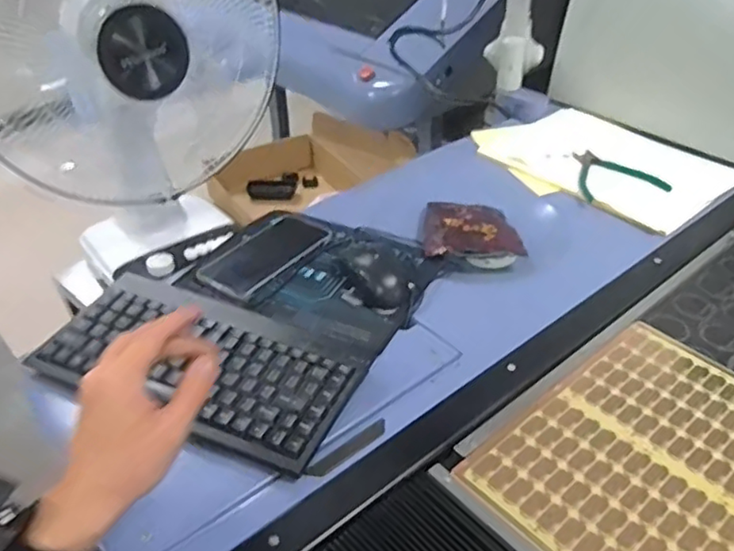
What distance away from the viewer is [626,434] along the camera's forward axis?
53.2cm

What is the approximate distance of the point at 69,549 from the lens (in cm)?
38.2

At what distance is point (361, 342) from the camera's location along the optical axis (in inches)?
24.80

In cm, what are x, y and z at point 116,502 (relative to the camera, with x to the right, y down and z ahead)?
(-16.2, 14.7, 39.6)

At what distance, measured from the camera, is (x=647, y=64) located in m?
0.994

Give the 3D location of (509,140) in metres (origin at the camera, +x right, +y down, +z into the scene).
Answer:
(0.219, -0.204, 0.971)

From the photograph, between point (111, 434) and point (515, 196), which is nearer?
point (111, 434)

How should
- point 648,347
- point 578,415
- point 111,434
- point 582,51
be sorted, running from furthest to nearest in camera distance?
point 582,51 → point 648,347 → point 578,415 → point 111,434

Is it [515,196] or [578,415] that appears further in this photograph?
[515,196]

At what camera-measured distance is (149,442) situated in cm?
40.1

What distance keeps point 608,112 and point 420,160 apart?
33.7cm

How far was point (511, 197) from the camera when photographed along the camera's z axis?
869mm

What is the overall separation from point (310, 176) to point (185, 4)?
1.707ft

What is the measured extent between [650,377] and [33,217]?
7.426ft

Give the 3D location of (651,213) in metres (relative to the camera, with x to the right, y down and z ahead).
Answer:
(0.374, -0.080, 0.816)

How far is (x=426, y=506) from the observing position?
0.481 metres

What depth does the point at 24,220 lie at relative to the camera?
2281 millimetres

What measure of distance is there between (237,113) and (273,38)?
5.31 inches

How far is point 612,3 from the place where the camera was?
1.009 meters

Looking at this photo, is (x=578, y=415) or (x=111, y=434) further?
(x=578, y=415)

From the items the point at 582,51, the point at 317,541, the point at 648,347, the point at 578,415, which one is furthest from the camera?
the point at 582,51

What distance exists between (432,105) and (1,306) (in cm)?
161.4
